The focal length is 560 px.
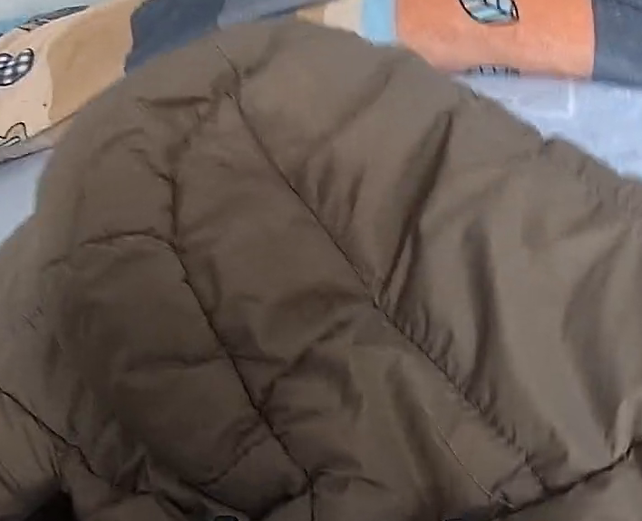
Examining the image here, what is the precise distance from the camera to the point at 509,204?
14.0 centimetres

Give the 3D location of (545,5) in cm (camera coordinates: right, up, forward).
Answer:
(19.3, 23.8, 43.4)

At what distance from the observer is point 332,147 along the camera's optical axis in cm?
15.8

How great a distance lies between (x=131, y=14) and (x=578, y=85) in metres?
0.47

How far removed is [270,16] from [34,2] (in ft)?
2.79

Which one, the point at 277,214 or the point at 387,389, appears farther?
the point at 277,214

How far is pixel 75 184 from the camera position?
0.543 feet

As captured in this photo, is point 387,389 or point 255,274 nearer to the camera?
point 387,389

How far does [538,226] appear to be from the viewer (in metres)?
0.14

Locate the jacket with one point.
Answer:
[393,307]

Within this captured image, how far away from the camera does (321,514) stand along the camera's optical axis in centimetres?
11.1

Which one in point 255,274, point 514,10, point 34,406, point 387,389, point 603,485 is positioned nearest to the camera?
point 603,485

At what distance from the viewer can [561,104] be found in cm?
43.2

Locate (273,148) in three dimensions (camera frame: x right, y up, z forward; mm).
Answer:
(-14, 33, 159)

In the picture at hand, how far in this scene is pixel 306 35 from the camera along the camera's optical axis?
0.615 ft

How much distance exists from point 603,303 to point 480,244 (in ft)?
0.11

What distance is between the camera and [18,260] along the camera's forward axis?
183 millimetres
